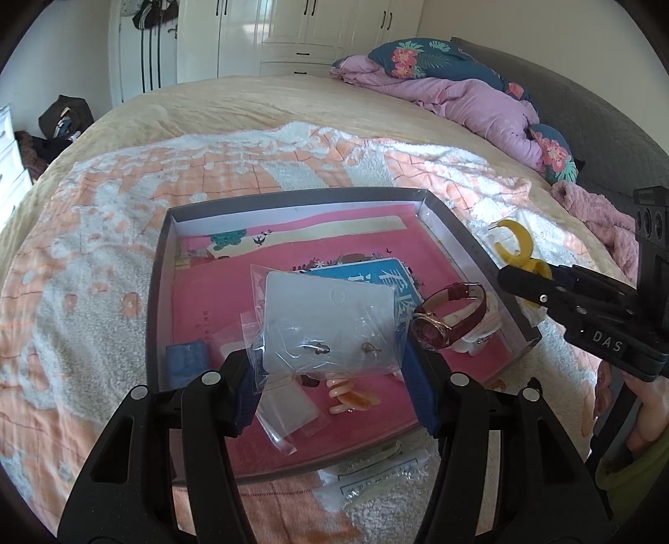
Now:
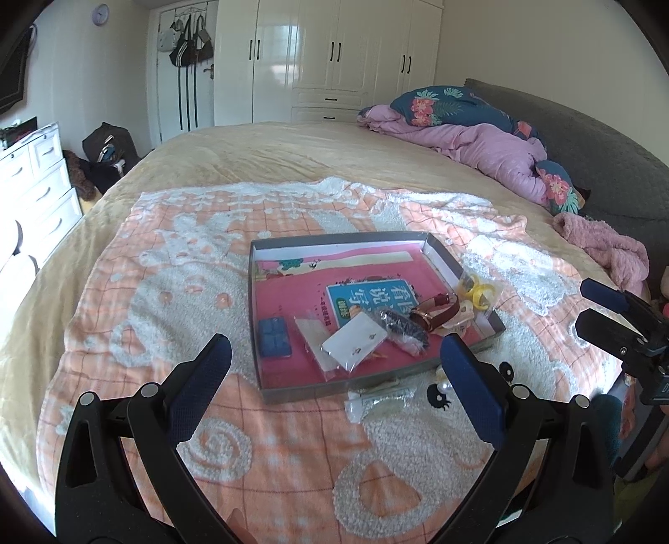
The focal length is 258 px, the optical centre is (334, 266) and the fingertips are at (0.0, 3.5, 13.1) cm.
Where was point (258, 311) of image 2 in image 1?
[172, 324]
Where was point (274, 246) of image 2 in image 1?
[205, 215]
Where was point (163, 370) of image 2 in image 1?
[65, 419]
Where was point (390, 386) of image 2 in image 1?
[387, 456]
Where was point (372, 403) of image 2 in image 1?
[358, 489]
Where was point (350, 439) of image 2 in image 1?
[326, 528]
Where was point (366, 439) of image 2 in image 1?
[350, 526]
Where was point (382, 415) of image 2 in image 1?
[374, 494]
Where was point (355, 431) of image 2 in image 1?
[333, 518]
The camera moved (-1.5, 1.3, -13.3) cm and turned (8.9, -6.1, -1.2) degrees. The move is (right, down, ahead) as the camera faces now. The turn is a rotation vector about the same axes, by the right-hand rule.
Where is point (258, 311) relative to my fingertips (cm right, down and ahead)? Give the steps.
In image 1: (172, 324)
Lens distortion: too large to triangulate
Estimated depth ≈ 30.8 cm
Right of the camera ≈ -9.4 cm
Down from the camera ≈ 5.6 cm
From the fingertips = (right, down, depth) - fingertips = (-9.4, 5.6, 30.8) - (0.0, 3.5, 13.1) = (-9.4, 2.1, 17.7) cm
Would closing now pinch that exact spot? no
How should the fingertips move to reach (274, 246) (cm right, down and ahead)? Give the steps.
In image 1: (205, 215)
Lens distortion: too large to triangulate
Estimated depth ≈ 37.7 cm
Right of the camera ≈ -8.9 cm
Down from the camera ≈ -3.0 cm
From the fingertips = (right, down, depth) - fingertips = (-8.9, -3.0, 37.7) - (0.0, 3.5, 13.1) = (-8.9, -6.5, 24.6) cm
Would closing now pinch that exact spot? no
